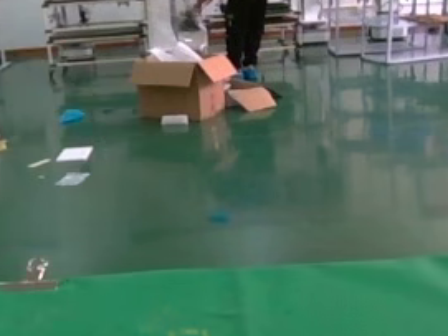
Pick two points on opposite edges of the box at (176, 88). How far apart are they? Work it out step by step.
True size: about 63.1 cm
Edges: (138, 89), (224, 87)
Apparent size = sqrt((224 - 138)^2 + (89 - 87)^2) = 86 px
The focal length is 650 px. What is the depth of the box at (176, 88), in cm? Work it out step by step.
Distance from the camera = focal length * true size / apparent size = 650 * 63.1 / 86 = 476.9 cm
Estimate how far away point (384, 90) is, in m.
5.281
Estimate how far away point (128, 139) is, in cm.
442.1
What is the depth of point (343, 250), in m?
2.632
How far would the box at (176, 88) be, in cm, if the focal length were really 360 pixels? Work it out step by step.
Distance from the camera = focal length * true size / apparent size = 360 * 63.1 / 86 = 264.1 cm
